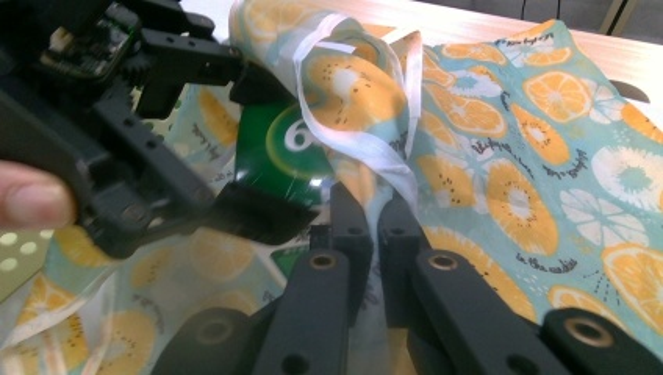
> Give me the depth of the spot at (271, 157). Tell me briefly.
About 6.0in.
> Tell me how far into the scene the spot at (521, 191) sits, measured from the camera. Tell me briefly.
8.4in or so.
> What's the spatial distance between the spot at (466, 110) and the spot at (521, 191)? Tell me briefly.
Just about 3.0in.
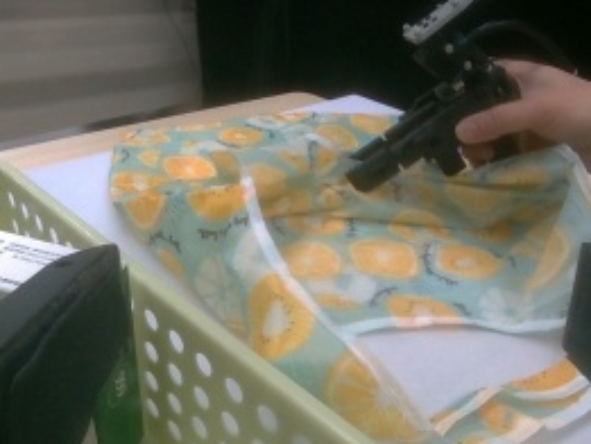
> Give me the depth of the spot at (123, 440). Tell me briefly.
About 7.5in.
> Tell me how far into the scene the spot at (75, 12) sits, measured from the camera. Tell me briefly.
57.9in or so.
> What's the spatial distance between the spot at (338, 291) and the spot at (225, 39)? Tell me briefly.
Just about 58.1in.
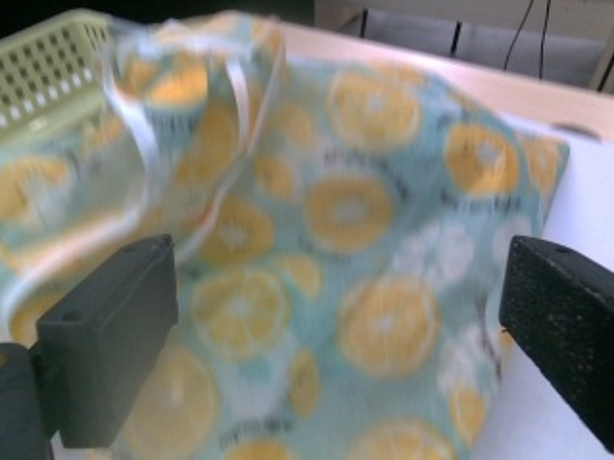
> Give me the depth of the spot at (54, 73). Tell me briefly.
About 17.8in.
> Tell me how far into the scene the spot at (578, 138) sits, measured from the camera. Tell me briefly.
13.1in or so.
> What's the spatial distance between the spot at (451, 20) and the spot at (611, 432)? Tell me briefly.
Just about 63.5in.
